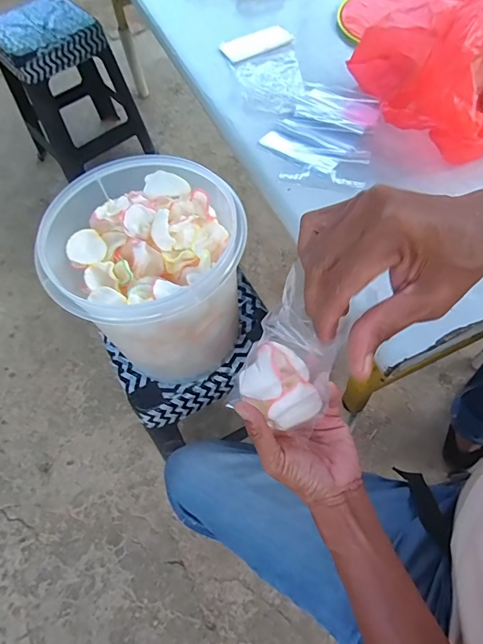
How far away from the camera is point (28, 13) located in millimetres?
1303

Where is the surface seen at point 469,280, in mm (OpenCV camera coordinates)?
(135, -24, 237)

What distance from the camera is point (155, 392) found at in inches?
26.18

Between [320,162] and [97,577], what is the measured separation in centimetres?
98.9

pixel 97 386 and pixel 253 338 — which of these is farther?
pixel 97 386

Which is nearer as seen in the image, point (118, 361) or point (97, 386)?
point (118, 361)

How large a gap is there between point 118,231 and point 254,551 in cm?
45.1

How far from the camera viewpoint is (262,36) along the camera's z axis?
74.6 cm

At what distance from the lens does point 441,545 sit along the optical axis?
417 millimetres

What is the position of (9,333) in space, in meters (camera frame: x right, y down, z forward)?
(-0.704, 0.035, 1.260)

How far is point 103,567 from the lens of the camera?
0.941 meters

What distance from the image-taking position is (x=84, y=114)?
1695mm

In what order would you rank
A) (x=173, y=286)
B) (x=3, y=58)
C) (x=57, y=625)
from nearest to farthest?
(x=173, y=286), (x=57, y=625), (x=3, y=58)

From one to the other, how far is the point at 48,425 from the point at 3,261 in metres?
0.671

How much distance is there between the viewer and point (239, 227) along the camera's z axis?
1.731 feet

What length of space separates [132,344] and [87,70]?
4.746 feet

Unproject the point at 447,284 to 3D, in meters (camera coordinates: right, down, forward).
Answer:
(0.120, -0.021, 0.234)

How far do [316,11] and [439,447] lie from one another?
1020mm

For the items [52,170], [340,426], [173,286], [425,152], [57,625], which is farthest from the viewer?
[52,170]

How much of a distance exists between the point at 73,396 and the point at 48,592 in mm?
467

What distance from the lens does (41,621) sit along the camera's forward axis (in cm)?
90.0

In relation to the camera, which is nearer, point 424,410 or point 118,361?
point 118,361

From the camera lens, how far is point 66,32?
1215mm
